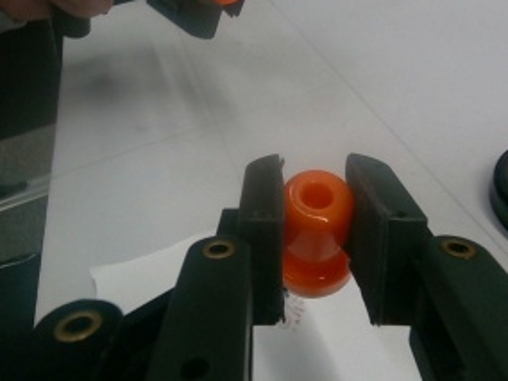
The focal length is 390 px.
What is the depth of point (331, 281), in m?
0.095
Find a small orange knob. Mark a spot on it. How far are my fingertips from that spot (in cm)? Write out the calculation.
Where the fingertips would meet: at (310, 188), depth: about 11.2 cm
Small orange knob: at (319, 197), depth: about 9.6 cm
Forward = object depth - fingertip depth = 9.6 - 11.2 = -1.6 cm
Right of the fingertips: about 0.1 cm
Down from the fingertips: about 0.1 cm
Total distance = sqrt(forward^2 + right^2 + down^2) = sqrt((-1.6)^2 + 0.1^2 + 0.1^2) = 1.6 cm
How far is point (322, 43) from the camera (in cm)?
30.5
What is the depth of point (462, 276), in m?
0.063
